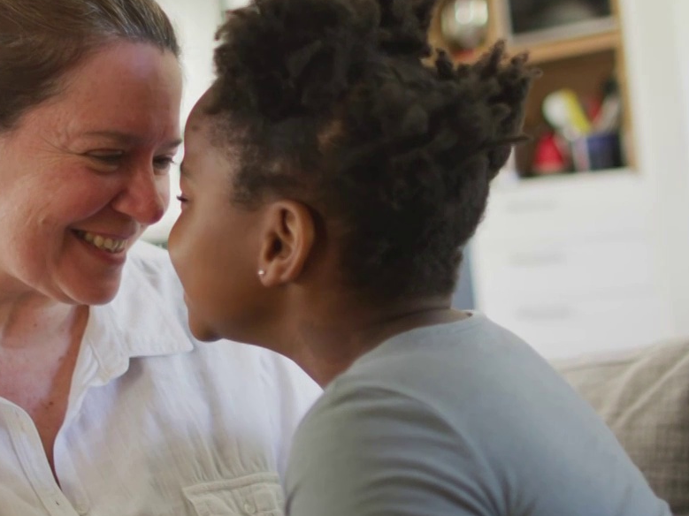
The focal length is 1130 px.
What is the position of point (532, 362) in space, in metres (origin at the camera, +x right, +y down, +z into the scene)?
(0.15, 0.09, 0.94)

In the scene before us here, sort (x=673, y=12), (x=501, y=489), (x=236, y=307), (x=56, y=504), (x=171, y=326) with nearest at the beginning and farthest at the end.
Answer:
(x=501, y=489), (x=236, y=307), (x=56, y=504), (x=171, y=326), (x=673, y=12)

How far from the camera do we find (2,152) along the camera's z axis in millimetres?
1302

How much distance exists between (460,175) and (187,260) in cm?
27

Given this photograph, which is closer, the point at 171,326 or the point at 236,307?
the point at 236,307

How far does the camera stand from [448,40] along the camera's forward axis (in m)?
4.89

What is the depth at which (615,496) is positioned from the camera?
887 millimetres

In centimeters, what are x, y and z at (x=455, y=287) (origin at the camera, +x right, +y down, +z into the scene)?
(10, 3, 102)

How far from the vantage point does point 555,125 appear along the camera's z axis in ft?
15.5

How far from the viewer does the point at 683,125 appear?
3982mm

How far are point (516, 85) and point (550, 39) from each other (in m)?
3.63

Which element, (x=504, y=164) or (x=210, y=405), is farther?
(x=210, y=405)

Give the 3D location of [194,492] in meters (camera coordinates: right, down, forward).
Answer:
(-0.18, 0.28, 1.34)

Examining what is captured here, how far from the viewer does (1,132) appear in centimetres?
130

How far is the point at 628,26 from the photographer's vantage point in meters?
4.18

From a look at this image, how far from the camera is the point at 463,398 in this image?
2.73 feet

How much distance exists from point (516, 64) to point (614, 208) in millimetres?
3383

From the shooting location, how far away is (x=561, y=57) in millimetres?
4790

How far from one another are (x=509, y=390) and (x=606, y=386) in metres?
0.83

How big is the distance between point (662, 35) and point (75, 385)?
3.17 meters

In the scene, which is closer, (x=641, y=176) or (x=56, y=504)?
(x=56, y=504)

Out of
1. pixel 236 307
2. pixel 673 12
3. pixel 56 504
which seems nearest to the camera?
pixel 236 307

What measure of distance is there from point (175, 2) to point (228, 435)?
163 inches
